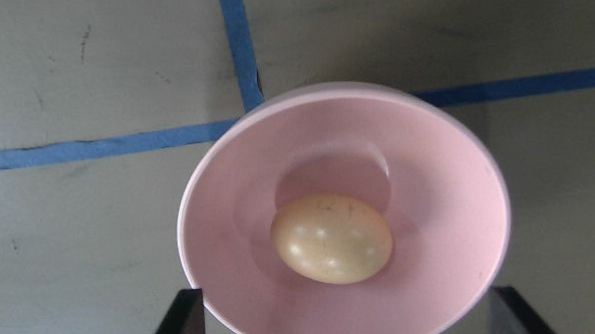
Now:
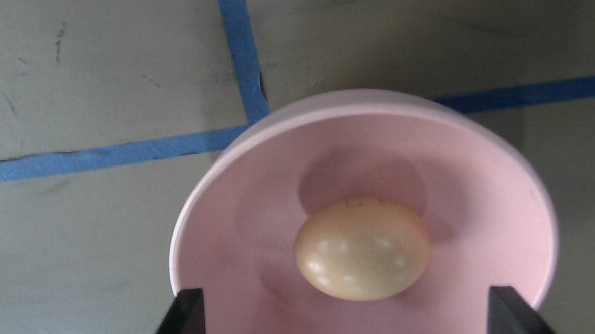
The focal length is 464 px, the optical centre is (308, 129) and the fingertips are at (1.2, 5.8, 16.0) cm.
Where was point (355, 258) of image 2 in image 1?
[330, 244]
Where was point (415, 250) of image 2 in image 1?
[384, 236]
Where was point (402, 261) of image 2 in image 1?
[372, 248]
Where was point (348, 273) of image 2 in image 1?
[325, 258]
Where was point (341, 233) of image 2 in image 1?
[318, 219]
